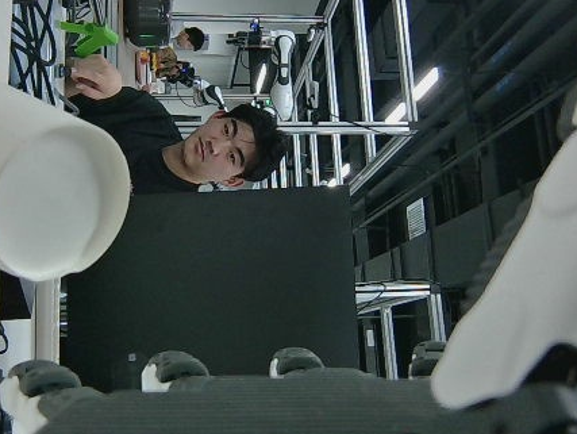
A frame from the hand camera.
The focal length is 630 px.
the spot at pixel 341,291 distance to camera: 68.3 centimetres
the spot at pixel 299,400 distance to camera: 9.6 centimetres
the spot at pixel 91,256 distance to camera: 27.8 centimetres
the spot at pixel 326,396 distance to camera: 9.8 centimetres
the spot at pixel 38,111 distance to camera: 23.5 centimetres
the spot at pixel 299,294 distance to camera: 67.8 centimetres
